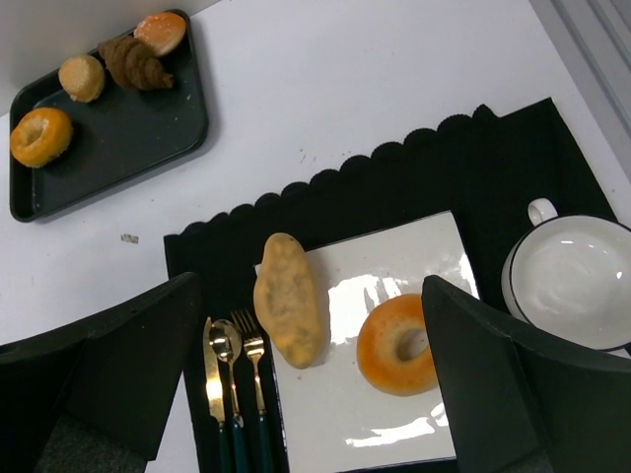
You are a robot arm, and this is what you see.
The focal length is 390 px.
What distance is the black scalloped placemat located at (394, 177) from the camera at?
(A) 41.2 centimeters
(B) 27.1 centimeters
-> (A) 41.2 centimeters
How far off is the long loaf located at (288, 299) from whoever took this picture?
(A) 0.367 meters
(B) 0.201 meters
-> (A) 0.367 meters
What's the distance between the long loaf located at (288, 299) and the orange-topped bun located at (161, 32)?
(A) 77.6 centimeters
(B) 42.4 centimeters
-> (B) 42.4 centimeters
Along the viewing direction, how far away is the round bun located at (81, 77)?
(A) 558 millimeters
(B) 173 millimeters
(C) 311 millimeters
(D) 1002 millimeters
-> (A) 558 millimeters
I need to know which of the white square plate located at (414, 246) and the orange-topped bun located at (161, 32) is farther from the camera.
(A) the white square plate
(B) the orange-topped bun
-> (B) the orange-topped bun
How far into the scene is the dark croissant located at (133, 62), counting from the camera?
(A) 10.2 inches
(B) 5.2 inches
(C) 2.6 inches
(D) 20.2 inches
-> (D) 20.2 inches
